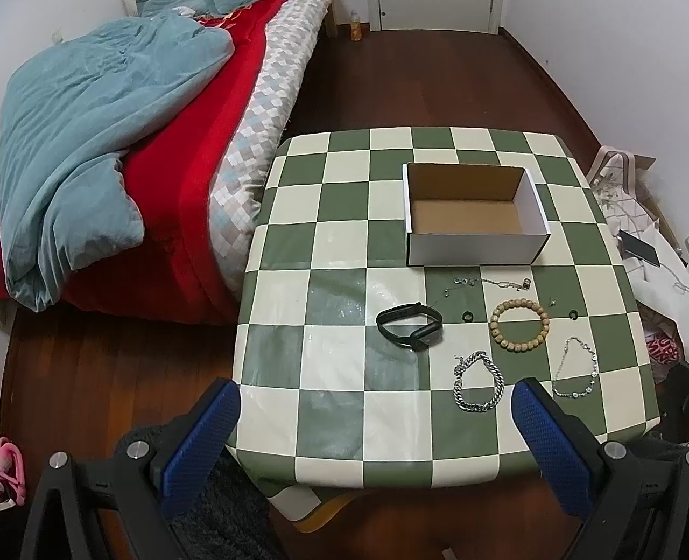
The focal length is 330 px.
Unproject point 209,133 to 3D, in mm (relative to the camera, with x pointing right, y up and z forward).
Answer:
(-267, 281, 560)

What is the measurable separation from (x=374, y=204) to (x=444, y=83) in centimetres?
131.2

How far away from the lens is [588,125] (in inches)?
40.61

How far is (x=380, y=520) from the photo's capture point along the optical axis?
0.607m

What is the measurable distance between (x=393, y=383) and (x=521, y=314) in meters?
0.180

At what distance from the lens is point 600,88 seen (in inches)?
33.88

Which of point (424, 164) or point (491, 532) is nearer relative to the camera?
point (424, 164)

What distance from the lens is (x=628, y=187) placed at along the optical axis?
69.6 cm

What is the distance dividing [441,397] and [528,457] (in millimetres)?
127

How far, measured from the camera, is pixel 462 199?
0.455m

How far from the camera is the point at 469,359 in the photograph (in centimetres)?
35.0

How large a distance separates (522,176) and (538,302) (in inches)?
7.00

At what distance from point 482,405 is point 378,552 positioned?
1.824 ft

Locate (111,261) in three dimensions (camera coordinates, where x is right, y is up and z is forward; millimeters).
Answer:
(-471, 38, 542)

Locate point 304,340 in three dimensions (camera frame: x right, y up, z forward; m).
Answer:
(-0.048, -0.072, 0.390)

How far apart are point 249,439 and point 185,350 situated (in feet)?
2.149

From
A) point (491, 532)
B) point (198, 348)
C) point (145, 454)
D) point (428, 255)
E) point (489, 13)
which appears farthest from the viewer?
point (489, 13)

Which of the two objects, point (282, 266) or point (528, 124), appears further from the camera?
point (528, 124)

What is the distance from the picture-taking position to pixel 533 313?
14.28 inches

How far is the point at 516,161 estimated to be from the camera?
0.488 m

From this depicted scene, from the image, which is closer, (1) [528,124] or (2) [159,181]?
(2) [159,181]

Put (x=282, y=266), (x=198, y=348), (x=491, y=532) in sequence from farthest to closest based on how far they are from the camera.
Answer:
(x=198, y=348) → (x=491, y=532) → (x=282, y=266)

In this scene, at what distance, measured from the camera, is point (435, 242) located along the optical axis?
368 millimetres
